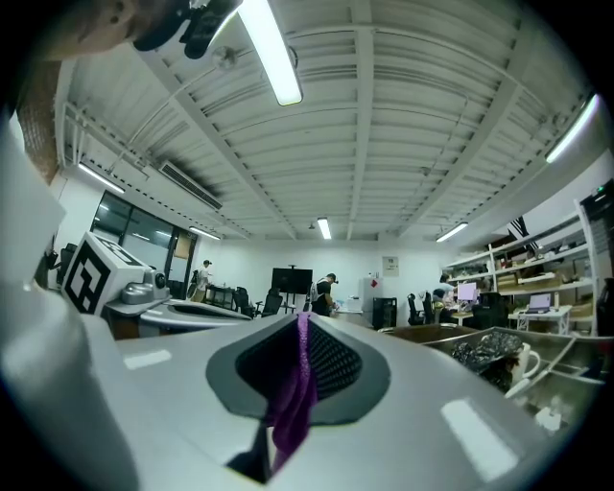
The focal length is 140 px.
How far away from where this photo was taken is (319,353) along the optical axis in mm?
82

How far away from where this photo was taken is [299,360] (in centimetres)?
9.2

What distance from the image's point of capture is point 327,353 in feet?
0.243

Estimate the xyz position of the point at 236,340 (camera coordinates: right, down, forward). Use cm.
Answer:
(-3.5, 5.4, 5.7)

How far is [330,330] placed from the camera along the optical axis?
7.8cm

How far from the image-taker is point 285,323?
0.301ft

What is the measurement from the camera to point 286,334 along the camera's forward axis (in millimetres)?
89

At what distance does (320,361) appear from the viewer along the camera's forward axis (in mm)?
77

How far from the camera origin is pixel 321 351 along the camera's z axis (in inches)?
3.17

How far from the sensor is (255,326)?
0.255 ft
